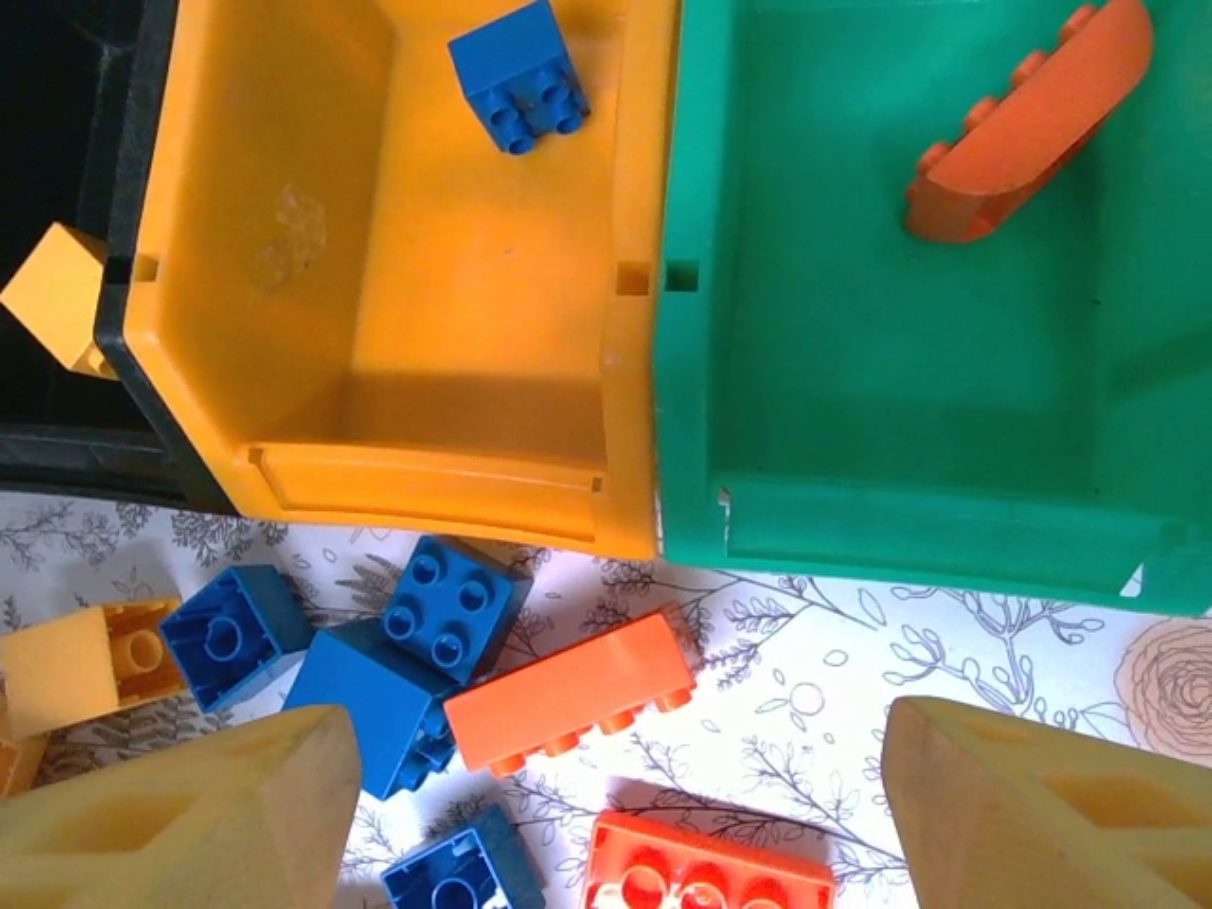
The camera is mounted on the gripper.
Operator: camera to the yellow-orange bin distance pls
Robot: I'd say 238 millimetres.
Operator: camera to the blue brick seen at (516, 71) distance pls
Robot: I'd say 204 millimetres.
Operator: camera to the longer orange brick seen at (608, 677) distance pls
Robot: I'd say 184 millimetres.
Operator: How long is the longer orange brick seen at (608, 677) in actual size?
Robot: 63 millimetres.
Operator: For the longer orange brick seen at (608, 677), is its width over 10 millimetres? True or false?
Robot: True.
